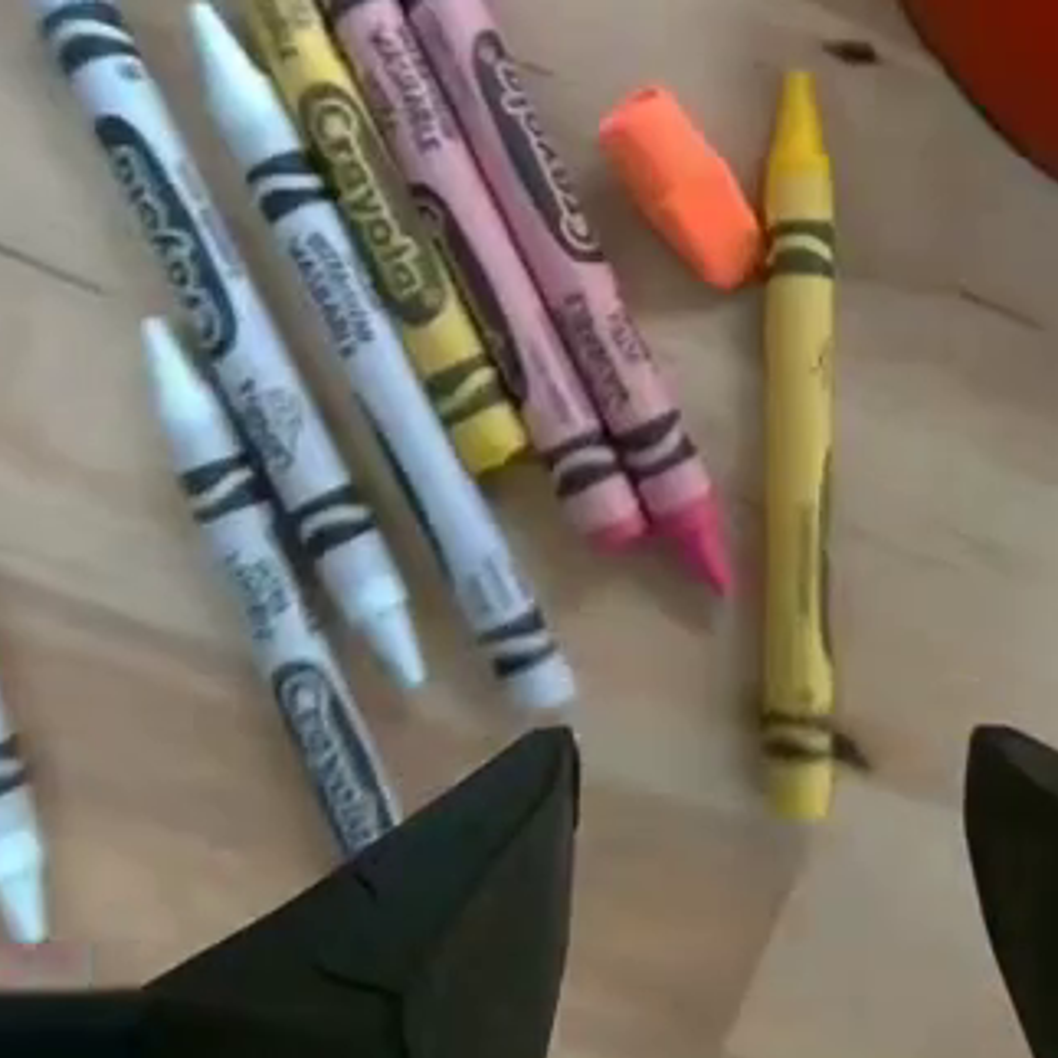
Q: Cropping in from just one edge, from which edge, top or bottom, would the yellow crayon @ x=800, y=741 survive longer than the white-grey crayon @ x=217, y=473?
A: Top
Q: Which side of the orange stub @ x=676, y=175 needs a block so the white-grey crayon @ x=217, y=473 can't slide sideways into it, right or left, from the camera's view?
A: Left
Q: If the left and right halves of the photo were swapped, would the yellow crayon @ x=800, y=741 end up in the right half?
A: No
Q: If the white-grey crayon @ x=217, y=473 and the yellow crayon @ x=800, y=741 are sorted by x with reverse=False, which ends up last, the white-grey crayon @ x=217, y=473 or the yellow crayon @ x=800, y=741?
A: The yellow crayon
Q: In pixel coordinates where y counts downward from the top row, which of the orange stub or the white-grey crayon @ x=217, y=473 has the smaller y value?
A: The orange stub
